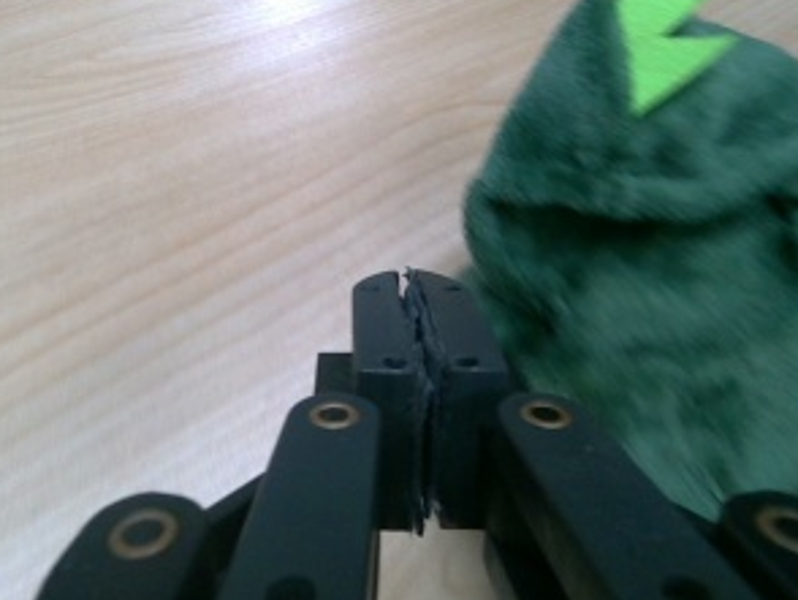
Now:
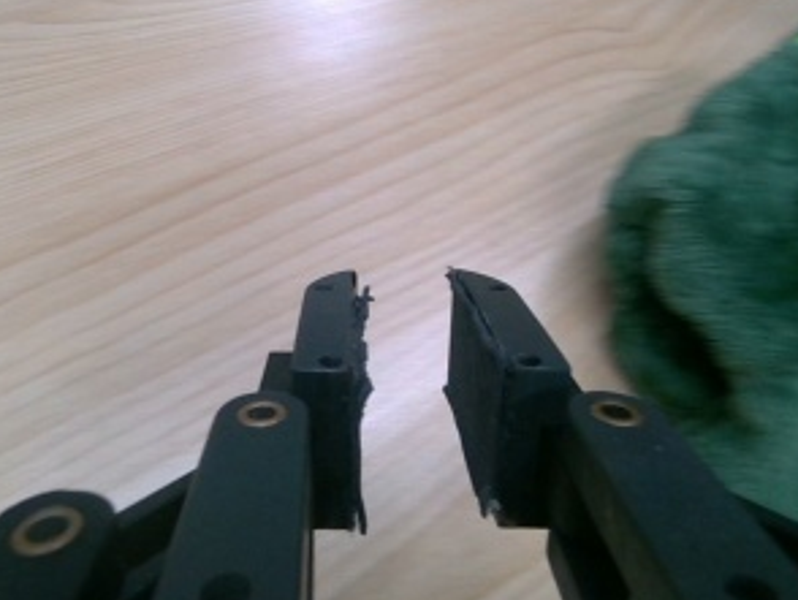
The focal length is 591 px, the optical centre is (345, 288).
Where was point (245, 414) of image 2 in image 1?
on the gripper
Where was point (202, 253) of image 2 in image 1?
[48, 396]
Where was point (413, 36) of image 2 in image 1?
[284, 126]
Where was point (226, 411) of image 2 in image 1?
on the gripper
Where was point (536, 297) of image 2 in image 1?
hidden
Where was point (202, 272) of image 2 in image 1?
[47, 418]
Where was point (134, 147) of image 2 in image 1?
out of view
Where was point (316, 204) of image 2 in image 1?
[171, 330]
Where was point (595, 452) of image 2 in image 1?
on the gripper
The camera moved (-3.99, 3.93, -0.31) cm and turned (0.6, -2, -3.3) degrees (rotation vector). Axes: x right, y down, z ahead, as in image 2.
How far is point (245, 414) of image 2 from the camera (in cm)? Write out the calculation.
Match in image 1: it moves with the camera, so can't triangulate
Estimated depth ≈ 7.2 cm
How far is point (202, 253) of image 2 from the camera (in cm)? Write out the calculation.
Match in image 1: (48, 396)
Lens distortion: small
Without the rotation = (48, 396) rotated by (-0.6, 2, 3.3) degrees = (67, 384)
Parallax in x = 67 - 202 = -135 px
Pixels from centre = 67 - 345 = -278 px
Depth = (focal length · move right - pixels from centre · move ahead) / parallax = (591 · (-3.99) - (-278) · (-0.31)) / (-135) = (-2358.09 - 86.18) / (-135) = -2444.27 / (-135) = 18.1 cm
